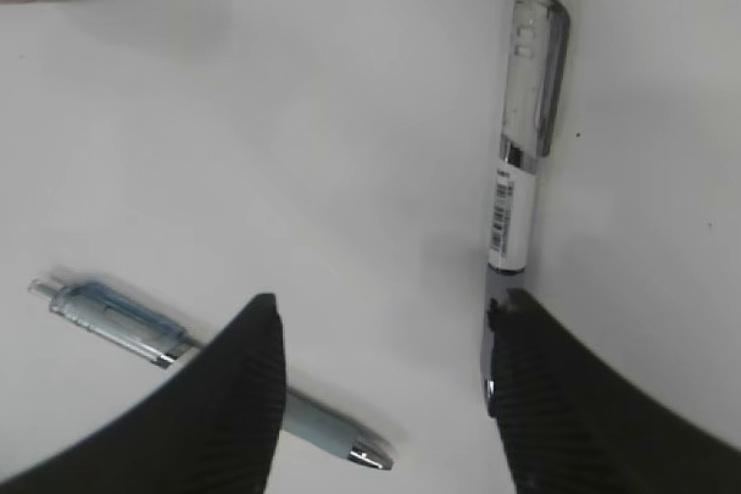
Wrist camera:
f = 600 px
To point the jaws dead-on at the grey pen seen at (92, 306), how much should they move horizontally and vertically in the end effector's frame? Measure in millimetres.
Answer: It's 107 mm left and 60 mm down in the gripper's frame.
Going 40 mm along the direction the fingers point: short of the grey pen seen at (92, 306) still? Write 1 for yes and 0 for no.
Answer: 1
